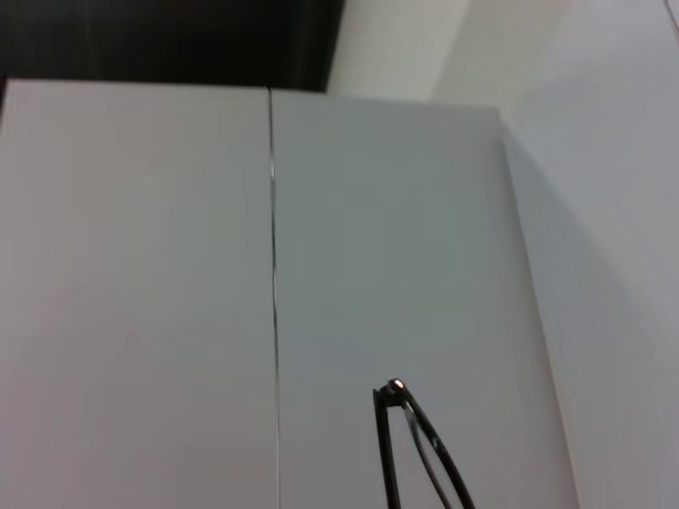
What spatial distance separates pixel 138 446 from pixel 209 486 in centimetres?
9.3

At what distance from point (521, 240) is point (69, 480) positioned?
2.131 feet

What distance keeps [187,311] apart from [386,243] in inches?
10.95

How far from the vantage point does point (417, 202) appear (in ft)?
2.986

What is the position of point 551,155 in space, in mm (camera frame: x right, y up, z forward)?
(264, 130, 833)

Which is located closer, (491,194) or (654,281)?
(654,281)

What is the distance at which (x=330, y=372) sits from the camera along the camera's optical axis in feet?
2.657

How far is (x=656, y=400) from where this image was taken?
2.151 feet

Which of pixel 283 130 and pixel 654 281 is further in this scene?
pixel 283 130

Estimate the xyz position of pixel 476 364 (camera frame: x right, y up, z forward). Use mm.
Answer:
(170, -141, 841)

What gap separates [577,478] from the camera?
2.620 ft

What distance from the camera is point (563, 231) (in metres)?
0.819

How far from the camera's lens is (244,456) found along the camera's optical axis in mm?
760

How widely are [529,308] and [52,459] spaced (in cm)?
61.9

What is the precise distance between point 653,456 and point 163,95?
75.5 cm

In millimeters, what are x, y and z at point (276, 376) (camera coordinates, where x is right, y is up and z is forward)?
(-88, -151, 802)

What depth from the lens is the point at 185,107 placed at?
90.7 cm

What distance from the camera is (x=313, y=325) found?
0.824 m

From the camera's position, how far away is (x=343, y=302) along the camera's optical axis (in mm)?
833

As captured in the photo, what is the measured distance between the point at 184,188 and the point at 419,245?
0.328 meters
